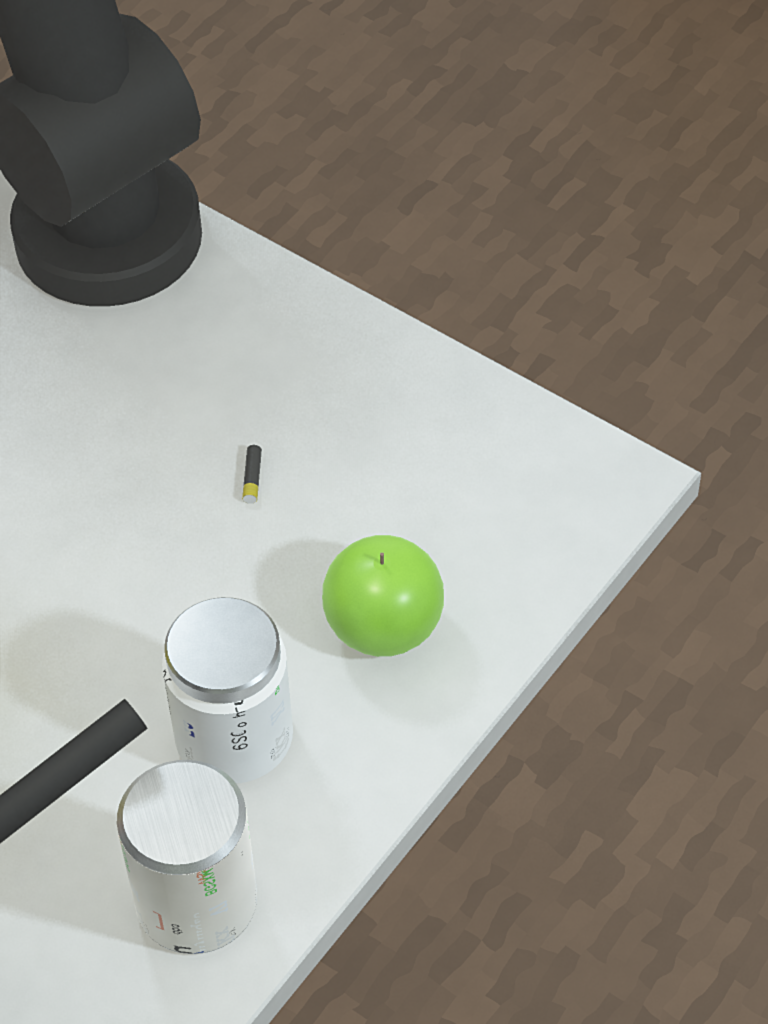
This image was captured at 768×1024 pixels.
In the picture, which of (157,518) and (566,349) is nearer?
(157,518)

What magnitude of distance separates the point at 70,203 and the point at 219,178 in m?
1.033

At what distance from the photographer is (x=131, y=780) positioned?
1.429m

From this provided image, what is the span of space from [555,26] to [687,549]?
2.563 ft

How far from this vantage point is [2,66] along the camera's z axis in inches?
106.36

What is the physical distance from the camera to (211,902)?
51.43 inches

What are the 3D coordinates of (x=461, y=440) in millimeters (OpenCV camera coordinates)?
(54, -50, 1587)

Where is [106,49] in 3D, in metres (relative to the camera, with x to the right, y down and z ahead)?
(-0.189, -0.314, 1.540)

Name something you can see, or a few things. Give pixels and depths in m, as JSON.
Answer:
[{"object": "can", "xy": [188, 855], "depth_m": 1.273}]

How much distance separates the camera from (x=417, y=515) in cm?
154.9

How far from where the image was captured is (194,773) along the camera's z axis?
1.305m

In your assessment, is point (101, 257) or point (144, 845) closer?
point (144, 845)

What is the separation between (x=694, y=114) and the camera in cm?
263.4

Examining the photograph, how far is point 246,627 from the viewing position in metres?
1.366

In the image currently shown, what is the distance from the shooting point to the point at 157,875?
1.277m

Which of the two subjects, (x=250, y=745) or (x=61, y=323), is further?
(x=61, y=323)

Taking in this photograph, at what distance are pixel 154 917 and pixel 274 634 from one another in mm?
181

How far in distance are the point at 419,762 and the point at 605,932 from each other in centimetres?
64.7
